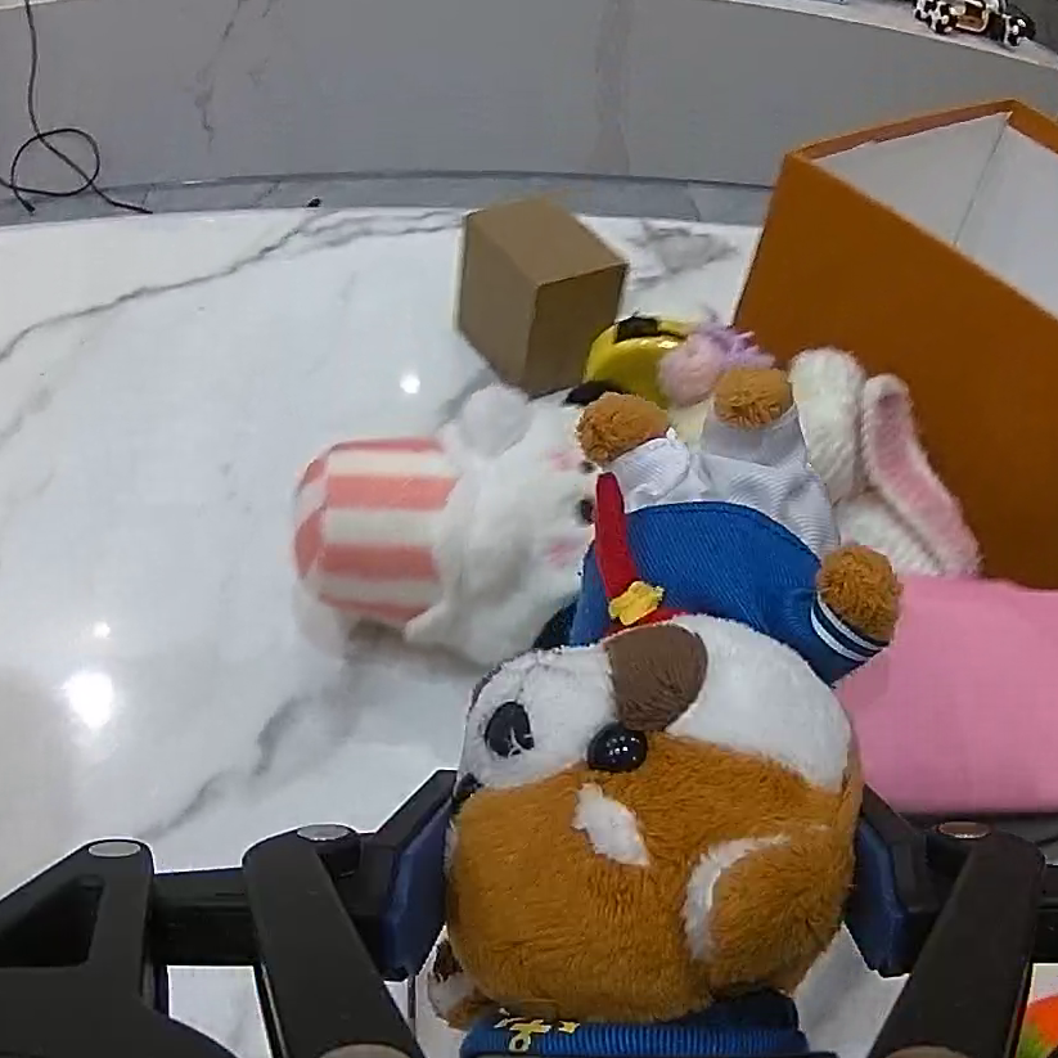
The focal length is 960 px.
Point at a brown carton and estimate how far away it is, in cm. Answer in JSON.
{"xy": [543, 284], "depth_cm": 34.9}
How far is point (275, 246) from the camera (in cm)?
43.6
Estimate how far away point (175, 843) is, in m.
0.244
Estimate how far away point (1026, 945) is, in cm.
7.6
